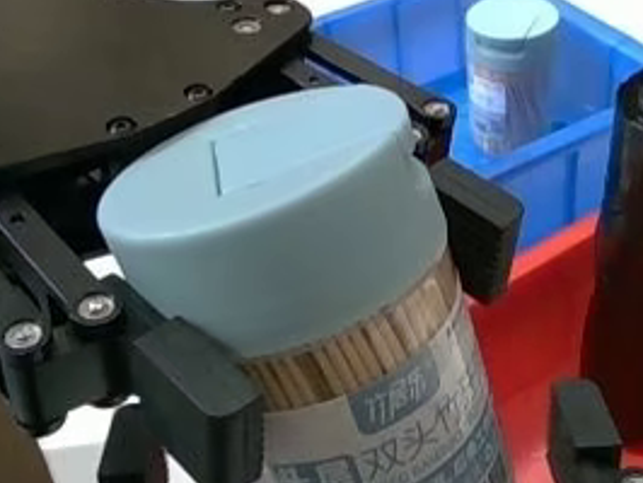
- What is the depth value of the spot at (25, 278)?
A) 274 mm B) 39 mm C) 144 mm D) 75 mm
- C
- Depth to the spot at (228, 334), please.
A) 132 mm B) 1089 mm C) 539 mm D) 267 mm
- A
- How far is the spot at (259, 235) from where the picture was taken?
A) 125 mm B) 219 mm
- A
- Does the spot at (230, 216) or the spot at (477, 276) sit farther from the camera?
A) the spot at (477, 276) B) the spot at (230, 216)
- A
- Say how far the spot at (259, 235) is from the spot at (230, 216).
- 5 mm
